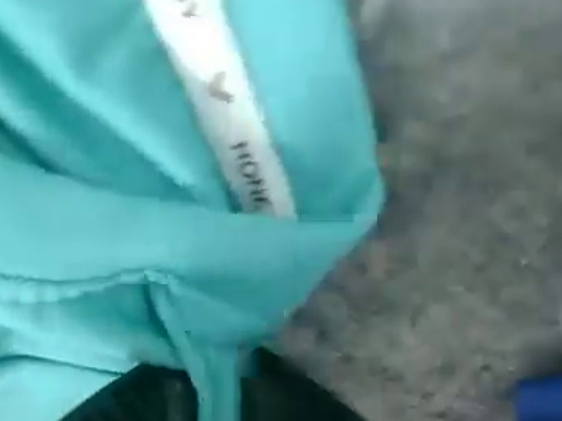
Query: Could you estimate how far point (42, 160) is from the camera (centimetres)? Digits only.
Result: 10.0
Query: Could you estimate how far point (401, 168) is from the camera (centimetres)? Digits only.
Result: 11.5
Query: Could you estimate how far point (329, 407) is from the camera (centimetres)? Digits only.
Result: 11.1
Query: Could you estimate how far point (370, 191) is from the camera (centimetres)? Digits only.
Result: 10.5
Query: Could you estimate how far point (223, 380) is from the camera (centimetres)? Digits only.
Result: 12.2
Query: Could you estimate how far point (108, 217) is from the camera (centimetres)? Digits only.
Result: 10.2
